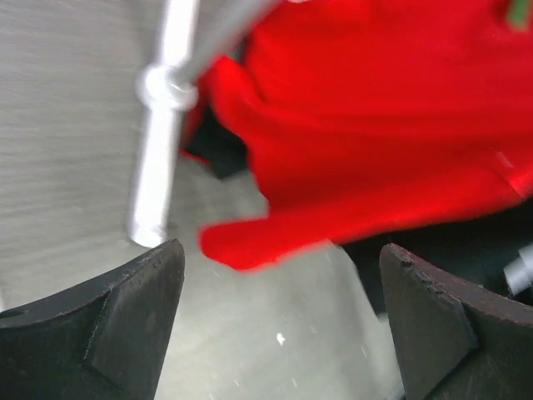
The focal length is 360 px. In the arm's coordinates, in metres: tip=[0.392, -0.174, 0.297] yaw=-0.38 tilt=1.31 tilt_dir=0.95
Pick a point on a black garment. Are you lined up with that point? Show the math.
Black garment: pixel (471, 247)
Going straight down, the gripper lands at: (92, 293)
Error right in the image ≈ 0.198 m
Error up in the image ≈ 0.028 m
Image right, in the arm's axes = (cos(yaw), sin(yaw)) = (cos(-0.38), sin(-0.38)) = (0.929, -0.371)
Image up, in the arm's axes = (-sin(yaw), cos(yaw)) = (0.371, 0.929)
Move = error right * image right + error up * image up = 0.198 * (0.929, -0.371) + 0.028 * (0.371, 0.929) = (0.194, -0.047) m
New position = tip + move = (0.392, -0.174) + (0.194, -0.047) = (0.586, -0.221) m
Distance to move = sqrt(0.194^2 + (-0.047)^2) = 0.200 m
Lined up (within 0.02 m)? 0.200 >= 0.02, so no
